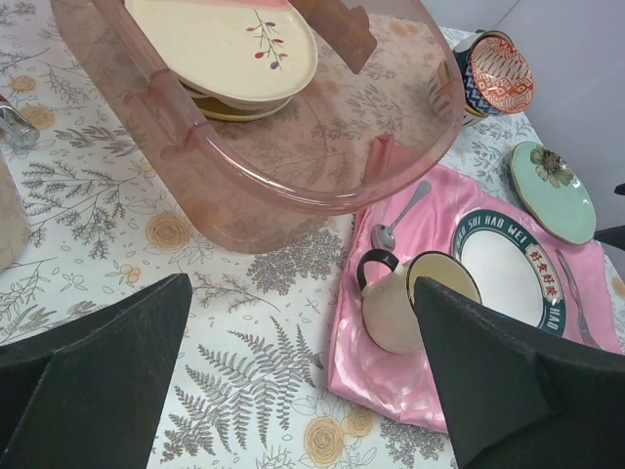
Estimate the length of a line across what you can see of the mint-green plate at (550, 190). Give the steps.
True size ~ 19.6 cm
Edge pixels: (517, 147), (588, 240)
Size in the image = sqrt((588 - 517)**2 + (240 - 147)**2) = 117 px
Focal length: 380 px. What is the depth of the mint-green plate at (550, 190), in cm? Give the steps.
Depth = focal length * true size / size in the image = 380 * 19.6 / 117 = 63.7 cm
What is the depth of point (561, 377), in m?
0.065
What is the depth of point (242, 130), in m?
0.445
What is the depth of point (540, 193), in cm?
66.0
